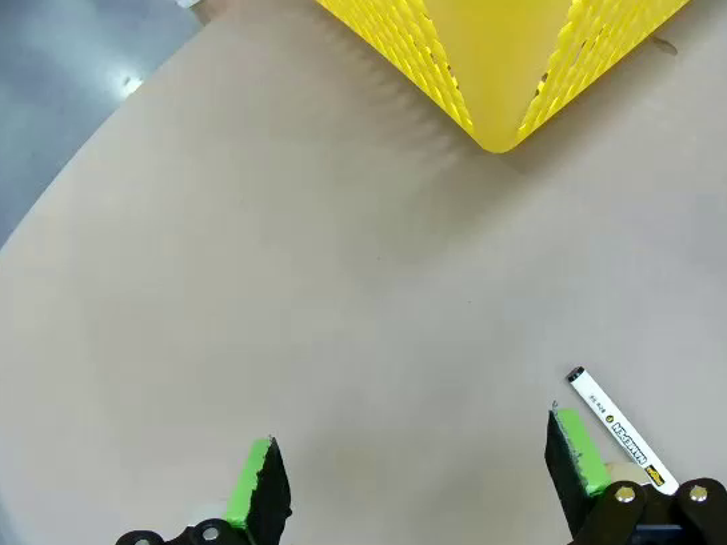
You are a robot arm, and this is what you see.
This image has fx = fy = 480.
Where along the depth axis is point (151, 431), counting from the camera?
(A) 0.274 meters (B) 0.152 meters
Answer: (A)
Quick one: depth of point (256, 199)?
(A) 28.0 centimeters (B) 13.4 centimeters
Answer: (A)
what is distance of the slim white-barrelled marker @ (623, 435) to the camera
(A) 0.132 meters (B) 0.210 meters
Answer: (B)
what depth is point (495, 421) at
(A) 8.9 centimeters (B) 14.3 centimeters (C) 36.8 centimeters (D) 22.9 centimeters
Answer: (D)
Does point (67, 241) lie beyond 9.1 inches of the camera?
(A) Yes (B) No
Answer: (A)
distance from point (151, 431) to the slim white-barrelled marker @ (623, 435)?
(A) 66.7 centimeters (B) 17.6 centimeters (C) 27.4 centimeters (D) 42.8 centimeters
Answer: (C)
